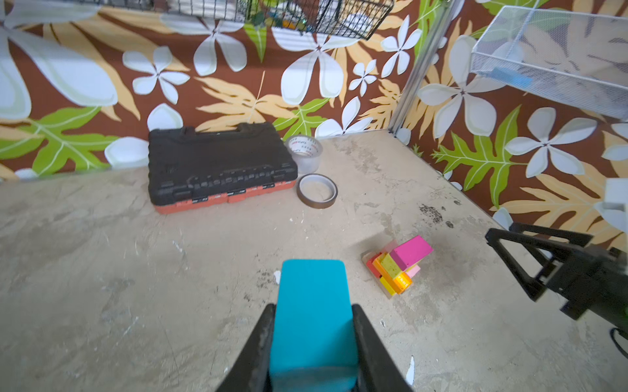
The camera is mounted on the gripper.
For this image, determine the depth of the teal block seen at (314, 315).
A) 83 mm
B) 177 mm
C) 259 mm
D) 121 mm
A)

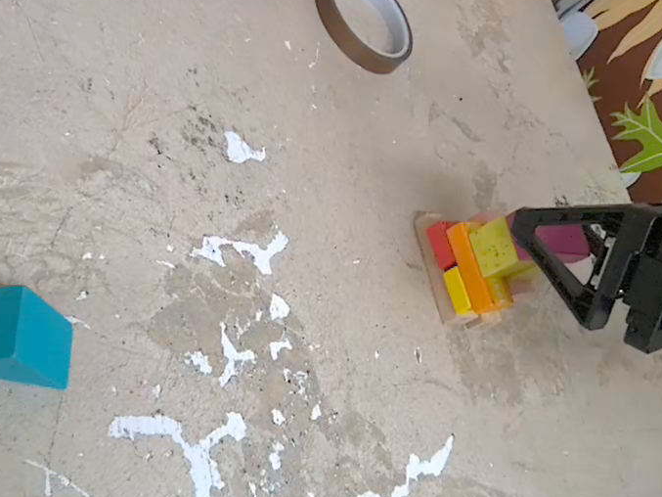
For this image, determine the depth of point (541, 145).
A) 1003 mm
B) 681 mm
B)

